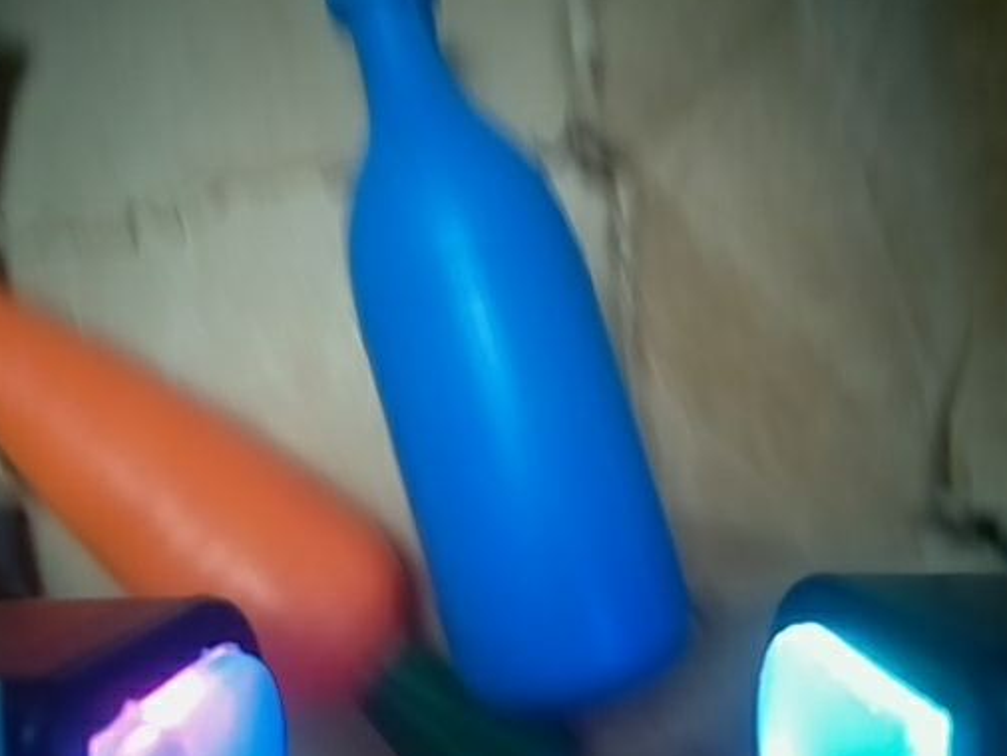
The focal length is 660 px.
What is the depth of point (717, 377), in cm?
11.0
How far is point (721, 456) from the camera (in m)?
0.108
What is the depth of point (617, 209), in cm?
11.1
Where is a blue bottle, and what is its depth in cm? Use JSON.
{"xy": [560, 591], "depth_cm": 7.7}
